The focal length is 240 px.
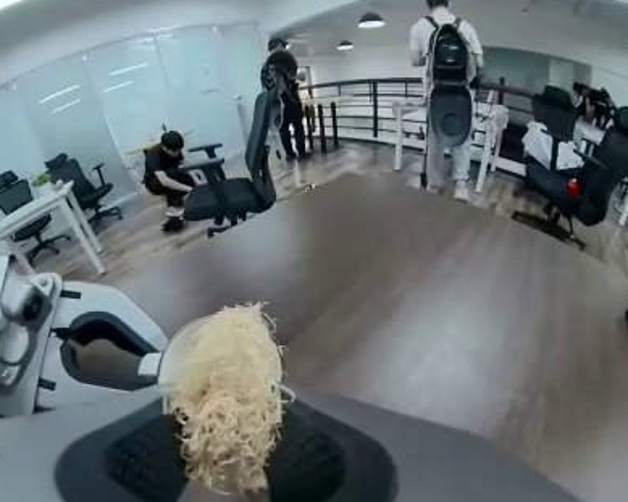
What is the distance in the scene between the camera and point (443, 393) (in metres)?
0.213

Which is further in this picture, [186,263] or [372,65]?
[372,65]

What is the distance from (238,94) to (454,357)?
476.6 centimetres

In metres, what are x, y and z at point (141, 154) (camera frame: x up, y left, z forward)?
(1.567, 2.524, 2.943)

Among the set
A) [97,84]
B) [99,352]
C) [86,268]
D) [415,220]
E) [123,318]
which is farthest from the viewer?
[97,84]

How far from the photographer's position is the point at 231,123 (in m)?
3.864

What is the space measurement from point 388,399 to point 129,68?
14.654 ft

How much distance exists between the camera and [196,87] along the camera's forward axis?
3234mm

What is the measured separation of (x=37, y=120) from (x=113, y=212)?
1.814 metres

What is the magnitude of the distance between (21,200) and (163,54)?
3.013 meters

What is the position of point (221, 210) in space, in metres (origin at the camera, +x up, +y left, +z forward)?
(0.244, 0.523, 1.332)

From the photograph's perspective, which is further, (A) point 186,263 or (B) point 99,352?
(A) point 186,263

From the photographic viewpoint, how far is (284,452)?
73mm

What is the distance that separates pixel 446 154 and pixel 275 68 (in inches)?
63.80

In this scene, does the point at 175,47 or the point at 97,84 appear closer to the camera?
the point at 97,84

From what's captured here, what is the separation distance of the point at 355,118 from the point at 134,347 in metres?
4.441

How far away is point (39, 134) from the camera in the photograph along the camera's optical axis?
5.719 feet

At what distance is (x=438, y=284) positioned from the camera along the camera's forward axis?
33.2 centimetres

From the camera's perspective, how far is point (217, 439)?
66 millimetres

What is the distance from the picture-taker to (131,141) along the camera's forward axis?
278.3 cm

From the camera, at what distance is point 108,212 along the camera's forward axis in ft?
8.077

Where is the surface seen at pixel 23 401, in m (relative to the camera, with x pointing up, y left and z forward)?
(-0.093, 0.165, 0.060)

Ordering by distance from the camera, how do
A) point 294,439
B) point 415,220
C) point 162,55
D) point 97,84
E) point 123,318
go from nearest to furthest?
point 294,439 < point 123,318 < point 415,220 < point 97,84 < point 162,55
